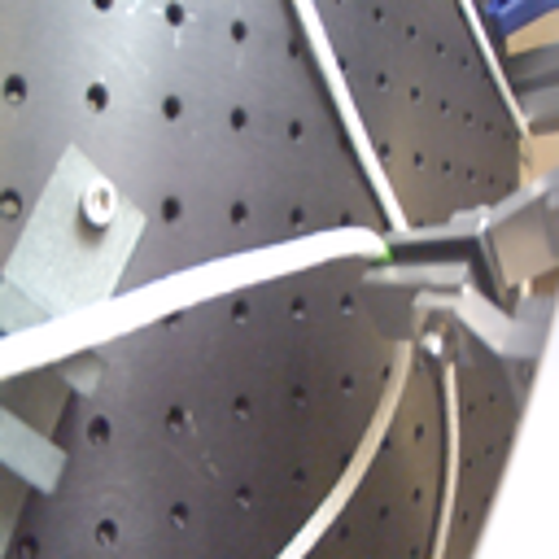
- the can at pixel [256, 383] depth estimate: can't see any can
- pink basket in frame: no
